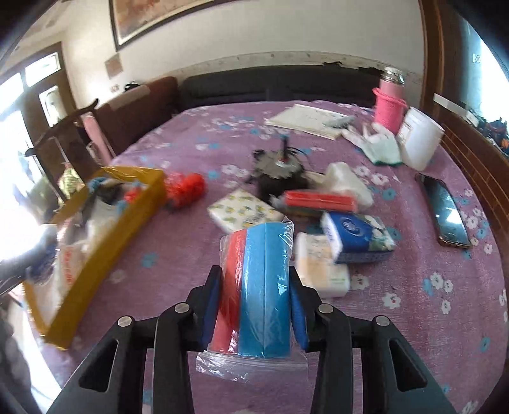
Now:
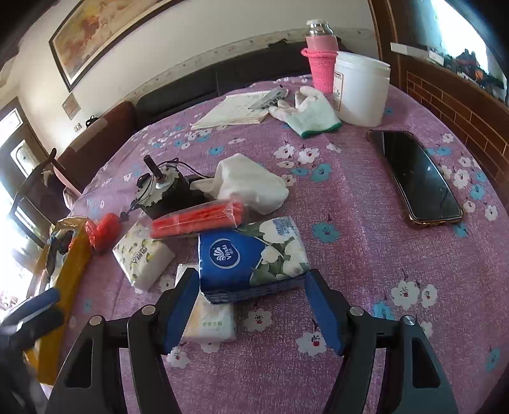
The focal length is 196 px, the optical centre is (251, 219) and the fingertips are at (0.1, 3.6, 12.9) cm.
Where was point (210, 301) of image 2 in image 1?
[335, 262]
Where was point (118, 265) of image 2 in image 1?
[211, 225]
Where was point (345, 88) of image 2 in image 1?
[410, 138]
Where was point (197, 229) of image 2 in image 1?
[331, 207]
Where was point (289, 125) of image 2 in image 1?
[363, 151]
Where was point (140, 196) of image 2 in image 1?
[261, 168]
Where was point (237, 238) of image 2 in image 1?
[354, 219]
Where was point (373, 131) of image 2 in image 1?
[420, 174]
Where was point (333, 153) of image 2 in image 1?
[397, 182]
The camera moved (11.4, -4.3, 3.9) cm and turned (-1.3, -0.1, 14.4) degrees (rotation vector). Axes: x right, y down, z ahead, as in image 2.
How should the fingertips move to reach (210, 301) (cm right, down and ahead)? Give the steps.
Same point in image 1: (335, 262)
Lens distortion: too large to triangulate
Depth ≈ 12.7 cm
Right of the camera ≈ -2.9 cm
Down from the camera ≈ 5.8 cm
Offset = (right, down, depth) − fingertips = (-2.9, 5.8, 12.7) − (0.1, 3.6, 12.9) = (-3.0, 2.2, -0.2) cm
Would closing now pinch that exact spot? no
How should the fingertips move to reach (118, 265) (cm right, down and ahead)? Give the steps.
Same point in image 1: (211, 225)
Lens distortion: too large to triangulate
Depth ≈ 20.5 cm
Right of the camera ≈ -17.3 cm
Down from the camera ≈ 6.0 cm
Offset = (right, down, depth) − fingertips = (-17.3, 6.0, 20.5) − (0.1, 3.6, 12.9) = (-17.4, 2.4, 7.6) cm
Would closing now pinch that exact spot? no
